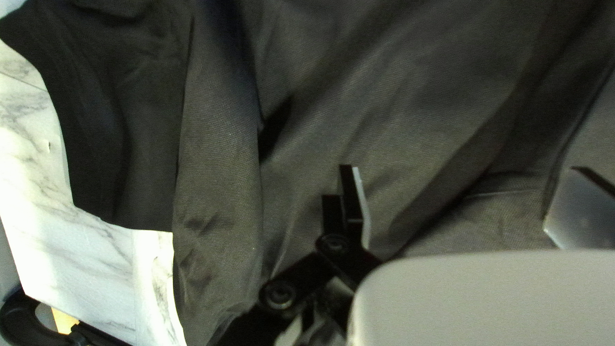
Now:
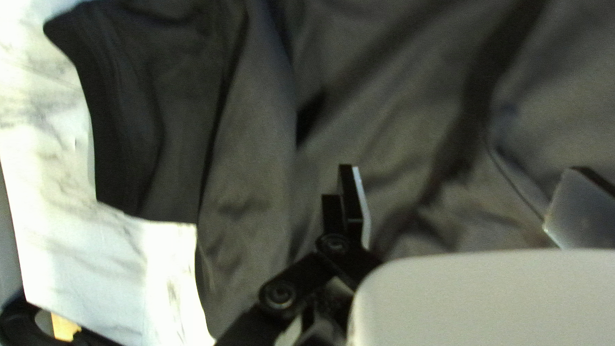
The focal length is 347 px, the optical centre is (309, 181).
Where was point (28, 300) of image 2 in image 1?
[27, 294]
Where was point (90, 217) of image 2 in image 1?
[73, 219]
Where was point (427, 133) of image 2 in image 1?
[405, 144]
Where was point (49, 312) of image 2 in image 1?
[49, 306]
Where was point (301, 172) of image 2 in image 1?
[272, 183]
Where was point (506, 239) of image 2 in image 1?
hidden
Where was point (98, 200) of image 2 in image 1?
[75, 205]
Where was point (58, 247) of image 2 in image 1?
[47, 247]
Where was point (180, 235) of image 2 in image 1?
[160, 239]
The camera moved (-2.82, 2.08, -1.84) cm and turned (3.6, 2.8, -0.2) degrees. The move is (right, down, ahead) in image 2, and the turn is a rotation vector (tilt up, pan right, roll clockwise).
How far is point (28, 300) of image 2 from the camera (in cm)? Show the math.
Same point in image 1: (27, 294)
Lens distortion: small
Without the rotation = (27, 294) rotated by (-3.6, -2.8, 0.2) degrees = (-10, 323)
Disparity in x = -10 - 28 = -38 px
Pixels from centre = -10 - 309 = -319 px
Depth = (focal length · move right - pixels from centre · move ahead) / disparity = (347 · (-2.82) - (-319) · (-1.84)) / (-38) = (-978.54 - 586.96) / (-38) = -1565.5 / (-38) = 41.2 cm
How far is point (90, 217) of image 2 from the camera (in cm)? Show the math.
Same point in image 1: (73, 219)
Lens distortion: small
Without the rotation = (73, 219) rotated by (-3.6, -2.8, 0.2) degrees = (45, 242)
Disparity in x = 45 - 90 = -45 px
Pixels from centre = 45 - 309 = -264 px
Depth = (focal length · move right - pixels from centre · move ahead) / disparity = (347 · (-2.82) - (-264) · (-1.84)) / (-45) = (-978.54 - 485.76) / (-45) = -1464.3 / (-45) = 32.5 cm
